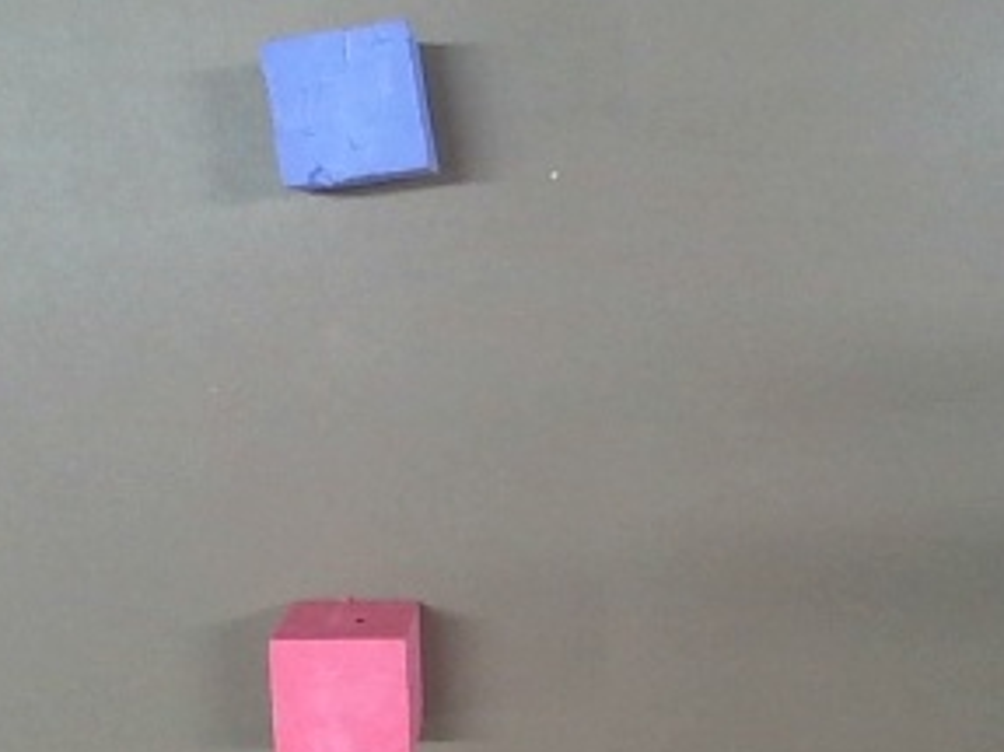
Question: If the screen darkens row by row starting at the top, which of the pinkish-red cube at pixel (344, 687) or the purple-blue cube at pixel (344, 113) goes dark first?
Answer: the purple-blue cube

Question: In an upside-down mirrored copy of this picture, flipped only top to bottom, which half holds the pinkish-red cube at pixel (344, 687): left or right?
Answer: left

